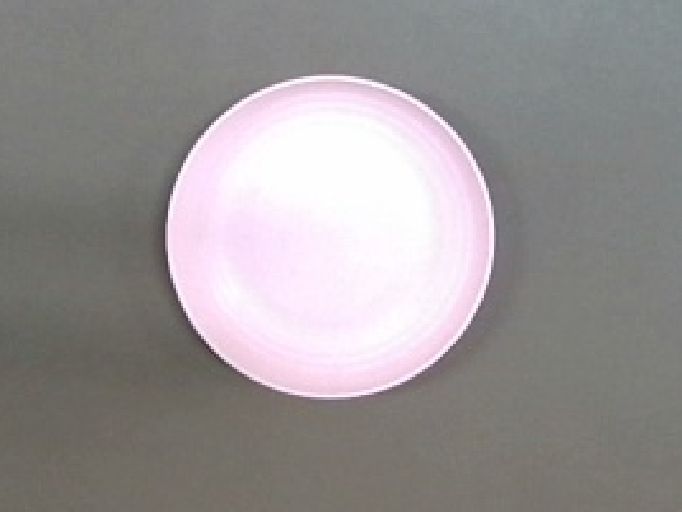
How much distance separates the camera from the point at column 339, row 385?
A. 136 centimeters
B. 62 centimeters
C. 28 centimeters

B

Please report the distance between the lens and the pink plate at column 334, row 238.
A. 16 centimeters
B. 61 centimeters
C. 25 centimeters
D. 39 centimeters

B

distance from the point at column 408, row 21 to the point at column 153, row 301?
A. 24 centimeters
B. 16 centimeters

A

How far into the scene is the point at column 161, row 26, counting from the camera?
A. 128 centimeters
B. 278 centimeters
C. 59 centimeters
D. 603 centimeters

C

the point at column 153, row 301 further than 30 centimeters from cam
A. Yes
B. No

A

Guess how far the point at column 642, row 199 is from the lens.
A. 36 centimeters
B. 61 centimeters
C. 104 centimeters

B

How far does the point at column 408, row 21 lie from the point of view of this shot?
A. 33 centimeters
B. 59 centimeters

B

